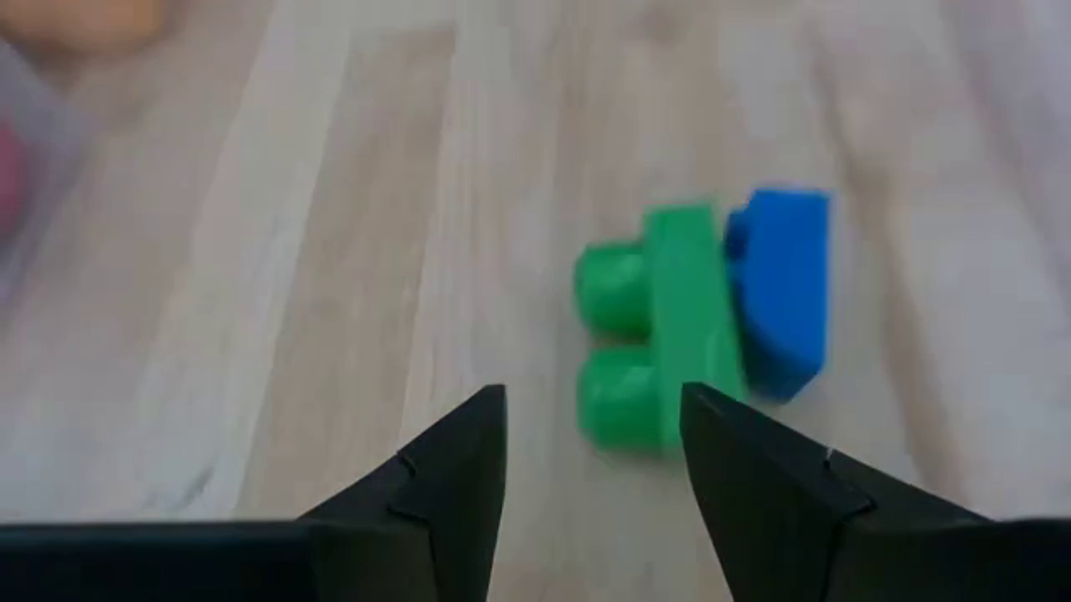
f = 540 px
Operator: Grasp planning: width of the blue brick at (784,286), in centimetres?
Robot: 2.2 centimetres
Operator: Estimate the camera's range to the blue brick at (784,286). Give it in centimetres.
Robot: 13.0 centimetres
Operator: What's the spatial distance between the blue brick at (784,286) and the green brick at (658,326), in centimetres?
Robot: 3.2 centimetres
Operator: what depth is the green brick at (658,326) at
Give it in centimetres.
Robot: 13.2 centimetres
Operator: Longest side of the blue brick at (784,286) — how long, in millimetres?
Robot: 55 millimetres
